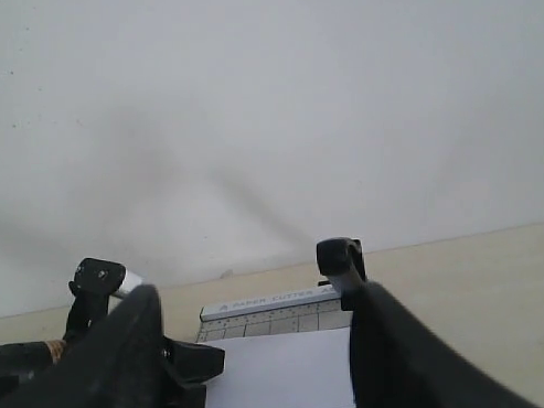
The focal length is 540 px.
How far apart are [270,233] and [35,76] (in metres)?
0.369

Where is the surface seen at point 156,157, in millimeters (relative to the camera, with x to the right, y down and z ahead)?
(-154, -62, 718)

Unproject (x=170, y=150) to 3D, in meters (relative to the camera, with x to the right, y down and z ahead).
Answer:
(-0.134, -0.071, 0.712)

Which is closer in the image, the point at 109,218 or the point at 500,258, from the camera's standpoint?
the point at 500,258

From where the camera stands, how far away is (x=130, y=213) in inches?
29.86

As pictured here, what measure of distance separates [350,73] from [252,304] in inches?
11.56

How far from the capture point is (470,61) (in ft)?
2.050

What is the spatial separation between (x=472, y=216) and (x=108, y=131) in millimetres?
485

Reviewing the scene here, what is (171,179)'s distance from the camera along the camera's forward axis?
0.729m

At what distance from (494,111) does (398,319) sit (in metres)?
0.611

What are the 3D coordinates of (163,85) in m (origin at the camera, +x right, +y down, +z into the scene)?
(-0.136, -0.149, 0.674)

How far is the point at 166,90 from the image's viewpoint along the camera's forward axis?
677 millimetres

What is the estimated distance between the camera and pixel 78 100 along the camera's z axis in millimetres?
696

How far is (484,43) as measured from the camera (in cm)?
61.5

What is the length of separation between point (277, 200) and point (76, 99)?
29.3cm

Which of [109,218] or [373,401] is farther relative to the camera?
[109,218]

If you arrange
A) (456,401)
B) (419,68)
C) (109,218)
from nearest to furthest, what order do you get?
(456,401)
(419,68)
(109,218)

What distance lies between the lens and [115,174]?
0.735 m

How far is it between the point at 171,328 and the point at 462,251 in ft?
1.235

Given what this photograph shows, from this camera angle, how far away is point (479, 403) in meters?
0.076

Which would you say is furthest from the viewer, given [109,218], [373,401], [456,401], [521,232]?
[109,218]

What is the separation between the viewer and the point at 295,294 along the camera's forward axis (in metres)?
0.609

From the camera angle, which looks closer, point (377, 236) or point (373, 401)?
point (373, 401)
